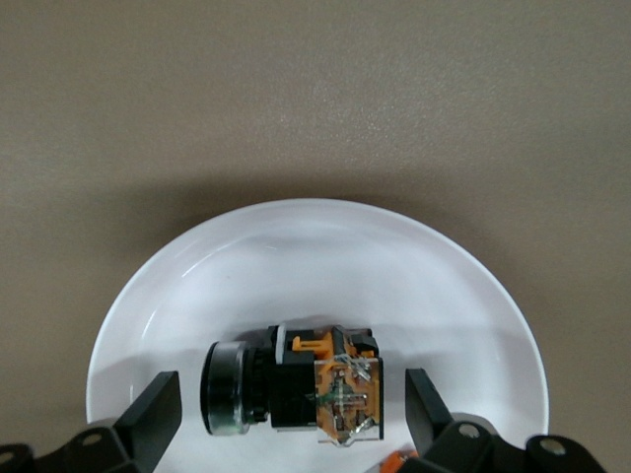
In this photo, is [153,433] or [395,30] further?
[395,30]

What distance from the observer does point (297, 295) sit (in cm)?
15.9

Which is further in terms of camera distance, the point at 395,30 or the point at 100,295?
the point at 100,295

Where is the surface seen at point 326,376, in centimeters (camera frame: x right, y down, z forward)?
(0.3, 5.2, 14.3)

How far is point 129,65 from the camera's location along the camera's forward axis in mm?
149

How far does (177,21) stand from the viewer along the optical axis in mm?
146

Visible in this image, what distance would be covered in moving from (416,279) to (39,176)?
0.532ft

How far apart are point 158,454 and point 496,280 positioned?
0.14 meters

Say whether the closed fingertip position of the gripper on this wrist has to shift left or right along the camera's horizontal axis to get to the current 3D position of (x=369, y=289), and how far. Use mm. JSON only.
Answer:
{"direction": "right", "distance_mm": 32}

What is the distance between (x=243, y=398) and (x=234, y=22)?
143mm

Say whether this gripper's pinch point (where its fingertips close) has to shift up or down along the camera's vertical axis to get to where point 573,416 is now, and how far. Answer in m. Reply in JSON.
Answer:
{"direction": "down", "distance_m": 0.022}

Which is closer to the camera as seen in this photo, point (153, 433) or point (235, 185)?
point (153, 433)

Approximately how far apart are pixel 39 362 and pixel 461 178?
0.20 meters

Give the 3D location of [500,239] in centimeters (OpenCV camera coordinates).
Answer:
(7.6, 0.1, 15.9)

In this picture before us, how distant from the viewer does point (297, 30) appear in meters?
0.15

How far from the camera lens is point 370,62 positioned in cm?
14.7

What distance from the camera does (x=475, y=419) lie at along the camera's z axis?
16.4 centimetres

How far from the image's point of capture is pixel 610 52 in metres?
0.14

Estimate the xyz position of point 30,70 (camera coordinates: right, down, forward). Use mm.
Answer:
(-114, -67, 150)

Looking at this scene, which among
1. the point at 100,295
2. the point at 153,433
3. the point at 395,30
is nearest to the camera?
the point at 153,433

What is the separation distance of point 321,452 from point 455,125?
15.4 centimetres

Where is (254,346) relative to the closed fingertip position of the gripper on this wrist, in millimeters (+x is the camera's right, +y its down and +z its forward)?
(-16, -13, 1)

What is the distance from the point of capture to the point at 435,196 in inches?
6.16

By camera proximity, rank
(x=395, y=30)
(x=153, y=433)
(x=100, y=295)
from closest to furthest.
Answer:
(x=153, y=433) < (x=395, y=30) < (x=100, y=295)

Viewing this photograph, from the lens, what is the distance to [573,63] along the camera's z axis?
146 mm

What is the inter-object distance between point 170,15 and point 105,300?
121 millimetres

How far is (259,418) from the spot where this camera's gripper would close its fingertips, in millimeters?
24
